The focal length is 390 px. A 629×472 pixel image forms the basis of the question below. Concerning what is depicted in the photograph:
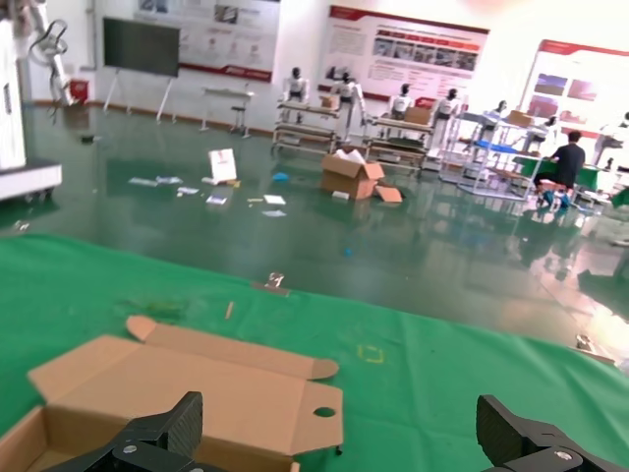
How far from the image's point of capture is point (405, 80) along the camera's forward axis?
6104 mm

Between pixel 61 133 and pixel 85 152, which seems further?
pixel 61 133

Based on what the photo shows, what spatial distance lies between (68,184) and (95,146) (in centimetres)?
147.5

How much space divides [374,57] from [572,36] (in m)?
2.948

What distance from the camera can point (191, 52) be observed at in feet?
20.161

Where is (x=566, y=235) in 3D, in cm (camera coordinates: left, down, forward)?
(-301.7, -3.6, 460.6)

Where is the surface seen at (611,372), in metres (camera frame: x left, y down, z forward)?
(-0.493, 0.223, 0.636)

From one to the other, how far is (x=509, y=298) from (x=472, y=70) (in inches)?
180.39

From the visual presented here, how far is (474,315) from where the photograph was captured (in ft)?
7.973

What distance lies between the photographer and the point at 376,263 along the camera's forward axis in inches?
112.84

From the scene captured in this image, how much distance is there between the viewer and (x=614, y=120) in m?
5.868

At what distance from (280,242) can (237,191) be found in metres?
1.184

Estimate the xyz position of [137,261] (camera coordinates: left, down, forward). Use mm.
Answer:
(343, 43, 733)

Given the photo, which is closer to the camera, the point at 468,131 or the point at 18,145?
the point at 18,145

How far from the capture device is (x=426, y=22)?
5.824m

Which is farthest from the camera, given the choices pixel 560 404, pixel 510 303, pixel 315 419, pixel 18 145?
pixel 510 303

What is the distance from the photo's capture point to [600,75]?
5.723m

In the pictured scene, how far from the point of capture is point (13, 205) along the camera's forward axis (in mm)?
2587

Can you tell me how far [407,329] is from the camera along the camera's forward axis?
2.179ft

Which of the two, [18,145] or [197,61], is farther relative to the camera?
[197,61]

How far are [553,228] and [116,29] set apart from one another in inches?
274.04

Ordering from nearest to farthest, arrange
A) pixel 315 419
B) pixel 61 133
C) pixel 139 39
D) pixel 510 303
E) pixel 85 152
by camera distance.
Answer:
pixel 315 419
pixel 510 303
pixel 85 152
pixel 61 133
pixel 139 39

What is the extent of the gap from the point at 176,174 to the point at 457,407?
12.755ft
